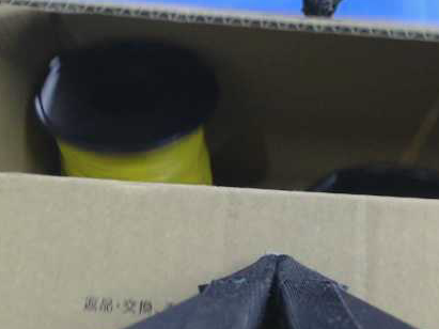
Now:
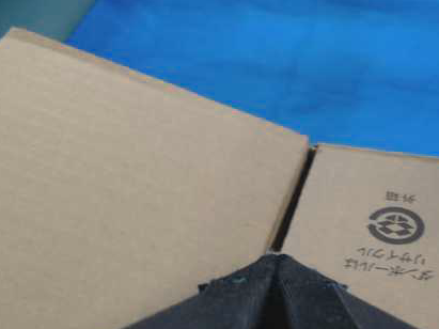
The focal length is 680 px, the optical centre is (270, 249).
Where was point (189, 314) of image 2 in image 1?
on the gripper
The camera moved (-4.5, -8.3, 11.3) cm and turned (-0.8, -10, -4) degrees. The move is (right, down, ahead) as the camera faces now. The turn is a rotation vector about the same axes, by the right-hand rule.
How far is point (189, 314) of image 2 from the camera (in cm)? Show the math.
In image 1: it moves with the camera, so can't triangulate
Estimated depth: about 10.2 cm
